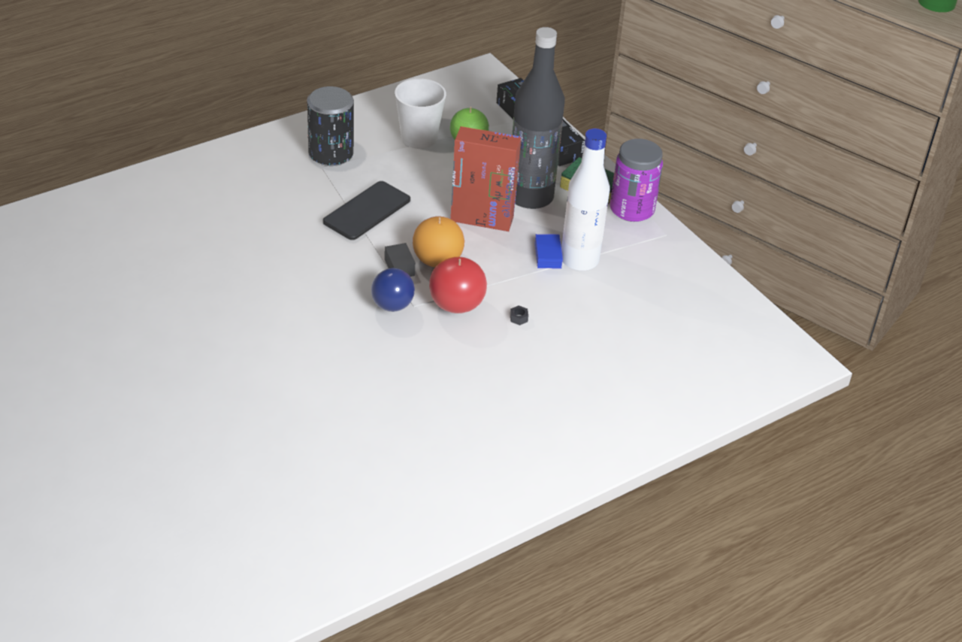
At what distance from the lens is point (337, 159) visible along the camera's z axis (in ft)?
8.211

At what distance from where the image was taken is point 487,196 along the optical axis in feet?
7.803

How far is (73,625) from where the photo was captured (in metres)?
1.835

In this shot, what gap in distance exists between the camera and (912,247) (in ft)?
11.413

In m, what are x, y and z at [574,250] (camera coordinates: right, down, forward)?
(0.141, -0.106, 2.336)

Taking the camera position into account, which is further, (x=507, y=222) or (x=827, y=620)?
(x=827, y=620)

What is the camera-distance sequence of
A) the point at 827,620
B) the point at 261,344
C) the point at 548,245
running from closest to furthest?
the point at 261,344 → the point at 548,245 → the point at 827,620

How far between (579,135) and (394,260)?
0.431 m

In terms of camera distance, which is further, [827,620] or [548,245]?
[827,620]

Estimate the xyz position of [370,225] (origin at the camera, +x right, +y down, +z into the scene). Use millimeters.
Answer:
(-171, -148, 2397)

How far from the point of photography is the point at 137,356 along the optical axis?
2171 mm

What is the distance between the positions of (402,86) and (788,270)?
55.27 inches

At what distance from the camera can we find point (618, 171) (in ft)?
7.892

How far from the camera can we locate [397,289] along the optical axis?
2.226m

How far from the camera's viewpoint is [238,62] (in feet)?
14.284

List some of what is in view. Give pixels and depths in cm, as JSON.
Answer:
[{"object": "ball", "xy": [392, 289], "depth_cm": 222.5}, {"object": "phone", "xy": [366, 210], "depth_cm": 242.2}]

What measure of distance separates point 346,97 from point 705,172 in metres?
1.368

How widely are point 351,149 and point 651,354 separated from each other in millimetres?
627
